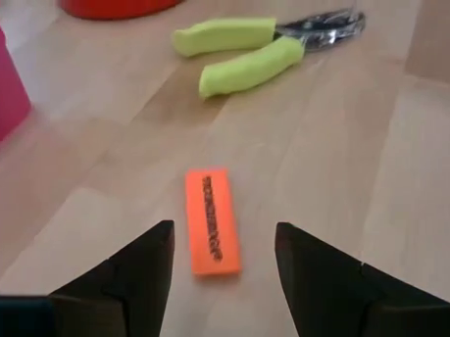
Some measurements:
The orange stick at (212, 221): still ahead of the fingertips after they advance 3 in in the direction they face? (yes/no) no
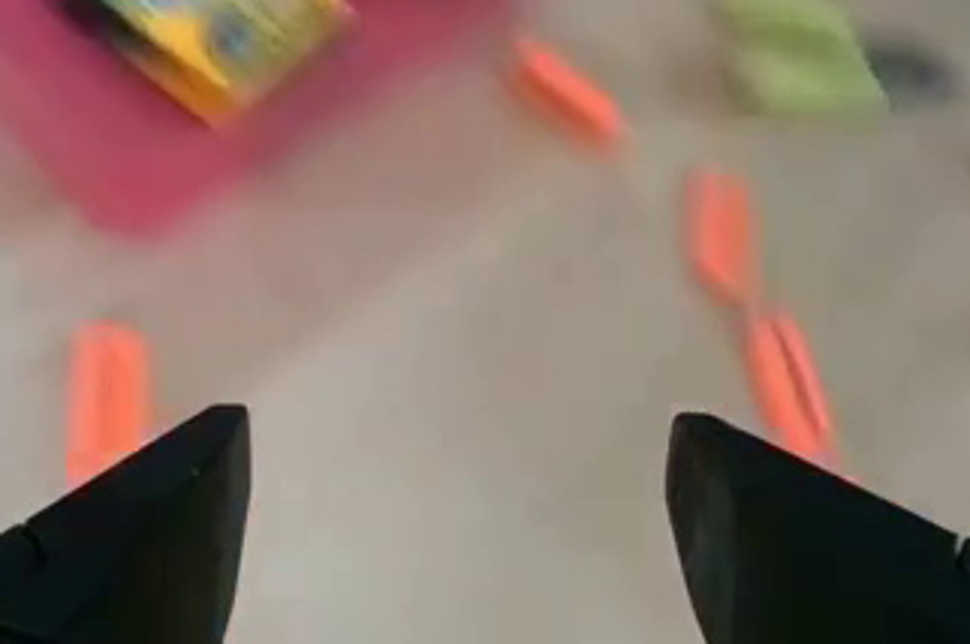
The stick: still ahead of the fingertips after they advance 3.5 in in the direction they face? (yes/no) yes
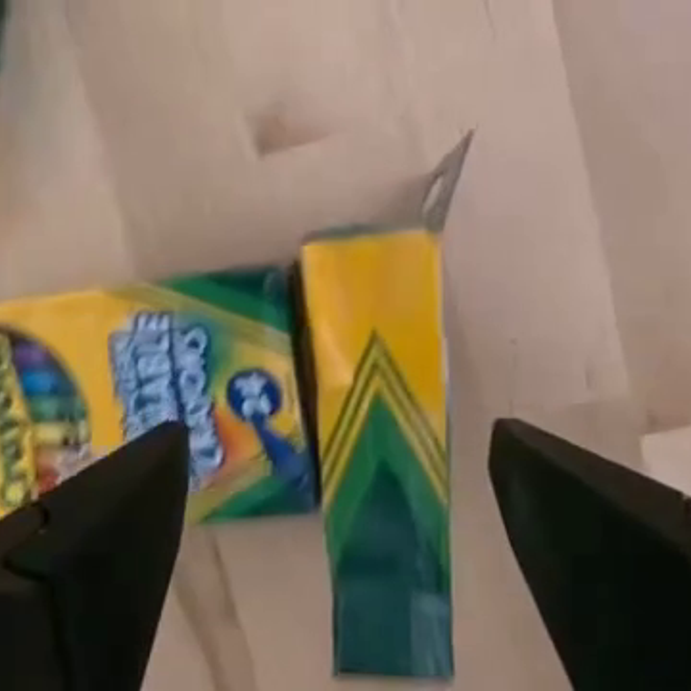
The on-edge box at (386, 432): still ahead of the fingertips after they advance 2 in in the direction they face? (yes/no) no
